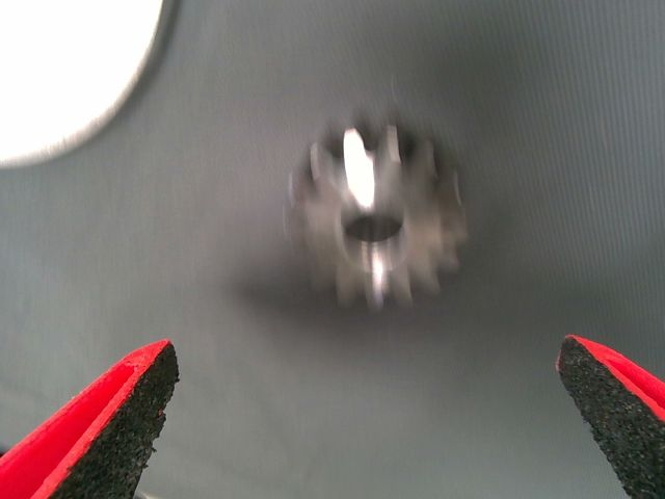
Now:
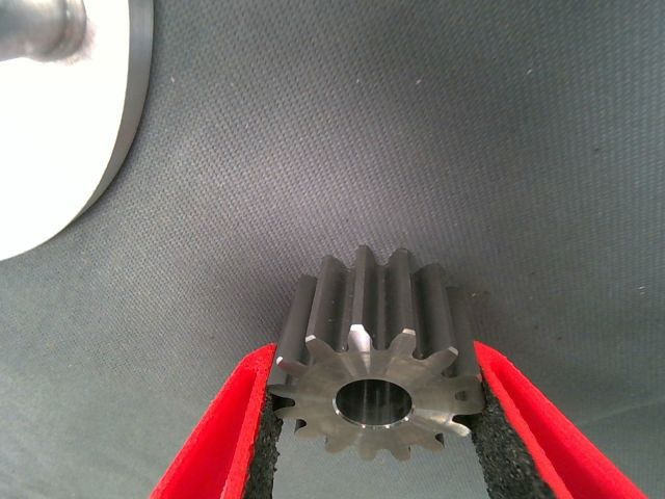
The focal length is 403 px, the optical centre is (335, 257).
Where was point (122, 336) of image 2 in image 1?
[161, 224]
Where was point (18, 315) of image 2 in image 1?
[73, 209]
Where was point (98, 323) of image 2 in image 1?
[141, 212]
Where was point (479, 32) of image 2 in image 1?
out of view
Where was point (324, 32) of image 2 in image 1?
out of view
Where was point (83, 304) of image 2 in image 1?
[129, 192]
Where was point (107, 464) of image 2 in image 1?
hidden
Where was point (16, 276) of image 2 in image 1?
[73, 168]
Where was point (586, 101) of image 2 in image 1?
out of view
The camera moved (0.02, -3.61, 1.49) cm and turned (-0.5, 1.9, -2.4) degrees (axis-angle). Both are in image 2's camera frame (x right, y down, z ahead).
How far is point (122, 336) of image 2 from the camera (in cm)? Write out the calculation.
Match in image 1: (161, 224)
Lens distortion: small
With the camera's turn undone = (161, 224) rotated by (0.5, -1.9, 2.4) degrees = (146, 212)
Parallax in y = 212 − 336 = -124 px
Pixels from centre = 212 − 257 = -45 px
Depth = (focal length × move down − pixels from centre × move ahead) / parallax = (403 × (-3.61) − (-45) × 1.49) / (-124) = (-1454.83 − (-67.05)) / (-124) = -1387.78 / (-124) = 11.2 cm
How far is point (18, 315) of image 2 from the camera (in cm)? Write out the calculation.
Match in image 1: (73, 209)
Lens distortion: small
With the camera's turn undone = (73, 209) rotated by (0.5, -1.9, 2.4) degrees = (56, 193)
Parallax in y = 193 − 315 = -122 px
Pixels from centre = 193 − 257 = -64 px
Depth = (focal length × move down − pixels from centre × move ahead) / parallax = (403 × (-3.61) − (-64) × 1.49) / (-122) = (-1454.83 − (-95.36)) / (-122) = -1359.47 / (-122) = 11.1 cm
